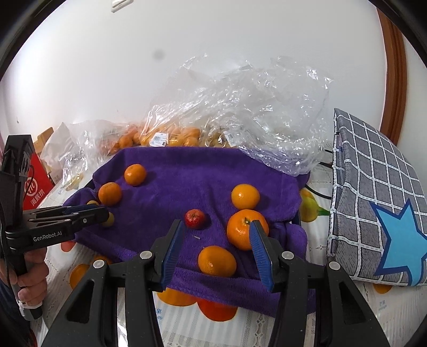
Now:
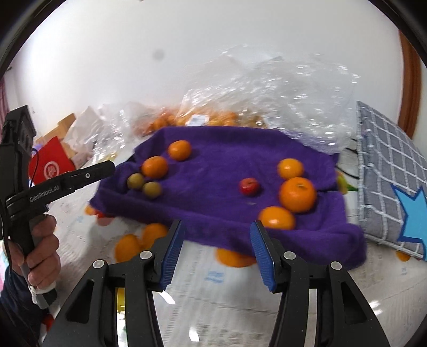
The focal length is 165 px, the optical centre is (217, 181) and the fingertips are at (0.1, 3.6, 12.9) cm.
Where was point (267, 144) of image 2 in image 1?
[227, 165]
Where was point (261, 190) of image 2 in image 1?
[209, 223]
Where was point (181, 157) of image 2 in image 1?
[136, 182]
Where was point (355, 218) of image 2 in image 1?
[323, 250]
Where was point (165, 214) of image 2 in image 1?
[113, 247]
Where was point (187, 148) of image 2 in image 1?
[142, 172]
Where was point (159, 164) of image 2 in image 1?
[112, 191]
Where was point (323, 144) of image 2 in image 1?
[288, 164]
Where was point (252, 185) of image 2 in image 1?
[197, 218]
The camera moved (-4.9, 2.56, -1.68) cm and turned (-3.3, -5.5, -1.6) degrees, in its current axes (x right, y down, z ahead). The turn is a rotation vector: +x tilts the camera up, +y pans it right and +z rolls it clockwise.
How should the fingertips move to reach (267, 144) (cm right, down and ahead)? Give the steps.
Match in image 1: (227, 165)
Lens distortion: too large to triangulate
Depth by eye ≈ 28.0 cm
Right of the camera ≈ 9.1 cm
Down from the camera ≈ -6.6 cm
Offset = (right, down, depth) − fingertips = (9.1, -6.6, 28.0) − (0.1, 3.6, 12.9) = (9.0, -10.2, 15.1) cm
Is that point where the fingertips would close? no
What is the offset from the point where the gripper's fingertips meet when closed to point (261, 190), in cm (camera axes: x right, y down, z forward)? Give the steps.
Match in image 1: (209, 223)
Lens distortion: small
With the camera's turn undone = (209, 223) rotated by (3.3, 5.5, 1.6) degrees = (224, 213)
Shift in x = 224 − 261 = -37 px
Pixels from centre = 224 − 217 = 7 px
Depth = (focal length × move right − pixels from centre × move ahead) ÷ shift = (165 × (-4.9) − 7 × (-1.68)) ÷ (-37) = (-808.5 − (-11.76)) ÷ (-37) = -796.74 ÷ (-37) = 21.5 cm
Right of the camera ≈ 6.0 cm
Down from the camera ≈ 1.3 cm
Offset = (right, down, depth) − fingertips = (6.0, 1.3, 21.5) − (0.1, 3.6, 12.9) = (5.9, -2.3, 8.6) cm
Is that point where the fingertips would close? no
